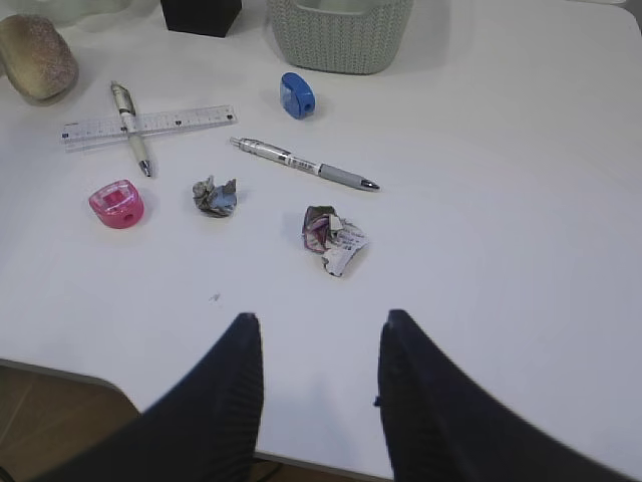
Compared with the spot now at the image centre, does the translucent pink plastic sharpener slip out of the picture earlier or later when the camera turns left?
Answer:
later
Would cropping away the right half of the photo leave the translucent pink plastic sharpener in it?
Answer:
yes
